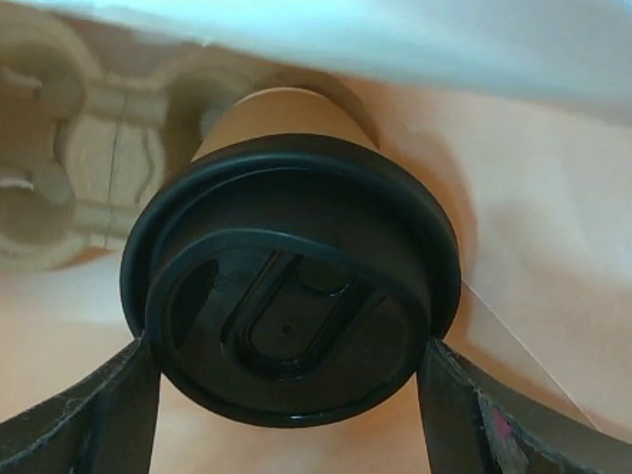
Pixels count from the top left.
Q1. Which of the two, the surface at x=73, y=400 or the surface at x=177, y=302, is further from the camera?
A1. the surface at x=177, y=302

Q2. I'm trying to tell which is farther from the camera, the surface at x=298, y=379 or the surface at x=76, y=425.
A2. the surface at x=298, y=379

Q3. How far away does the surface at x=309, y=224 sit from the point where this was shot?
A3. 12.7cm

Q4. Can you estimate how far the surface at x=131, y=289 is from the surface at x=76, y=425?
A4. 6.2cm

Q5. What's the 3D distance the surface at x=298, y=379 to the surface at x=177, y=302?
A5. 3.8cm

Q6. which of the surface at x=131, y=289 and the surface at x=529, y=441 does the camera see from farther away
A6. the surface at x=131, y=289

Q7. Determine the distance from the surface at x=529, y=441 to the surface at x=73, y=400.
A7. 7.7cm

